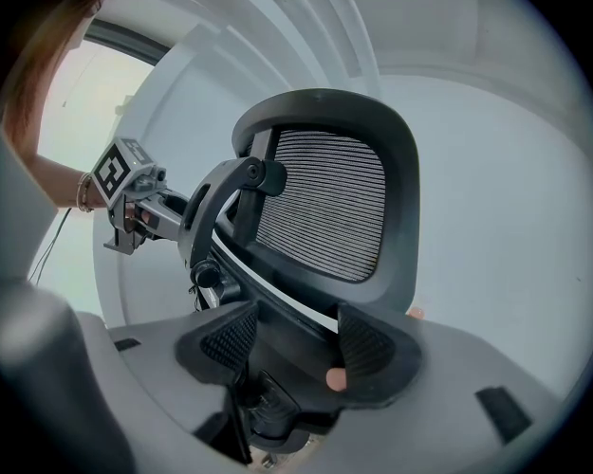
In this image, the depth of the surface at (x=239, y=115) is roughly 60 centimetres.
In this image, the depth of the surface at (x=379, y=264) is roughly 10 centimetres.
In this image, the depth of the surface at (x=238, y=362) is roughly 7 centimetres.
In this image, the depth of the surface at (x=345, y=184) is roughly 11 centimetres.
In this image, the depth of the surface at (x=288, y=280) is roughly 11 centimetres.
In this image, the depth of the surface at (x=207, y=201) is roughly 11 centimetres.
